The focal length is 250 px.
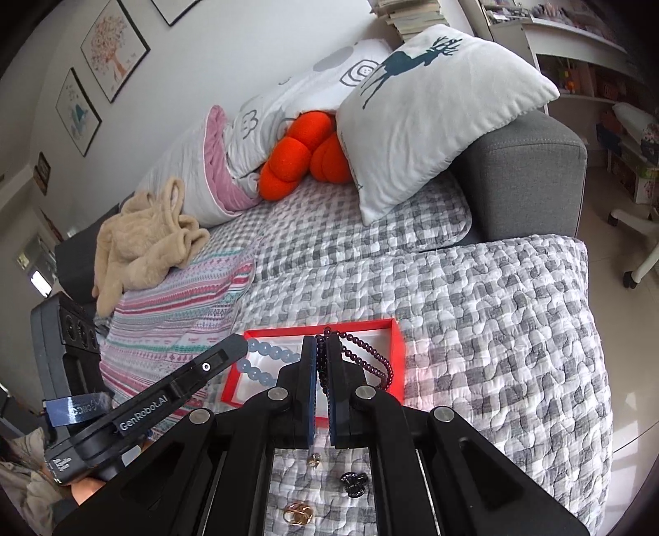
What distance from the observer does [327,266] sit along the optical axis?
0.414 meters

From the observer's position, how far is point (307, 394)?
8.1cm

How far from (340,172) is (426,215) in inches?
10.71

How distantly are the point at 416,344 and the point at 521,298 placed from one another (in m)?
0.132

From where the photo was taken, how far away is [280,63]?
72.6 cm

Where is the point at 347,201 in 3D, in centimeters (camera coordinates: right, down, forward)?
(5.8, -17.6, 56.0)

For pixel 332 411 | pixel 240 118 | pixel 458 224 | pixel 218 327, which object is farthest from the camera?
pixel 240 118

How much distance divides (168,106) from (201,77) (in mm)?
257

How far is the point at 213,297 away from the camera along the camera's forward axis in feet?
1.982

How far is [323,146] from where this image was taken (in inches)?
24.83

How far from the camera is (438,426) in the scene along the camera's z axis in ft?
0.196

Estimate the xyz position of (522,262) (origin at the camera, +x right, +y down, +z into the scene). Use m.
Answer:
(0.245, -0.020, 0.237)

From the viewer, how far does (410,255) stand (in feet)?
1.170

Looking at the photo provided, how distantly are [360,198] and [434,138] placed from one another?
17.2 centimetres

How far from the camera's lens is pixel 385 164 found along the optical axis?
0.356 meters

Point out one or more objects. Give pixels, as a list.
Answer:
- dark bead string (371, 359)

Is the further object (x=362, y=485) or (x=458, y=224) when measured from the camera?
(x=458, y=224)
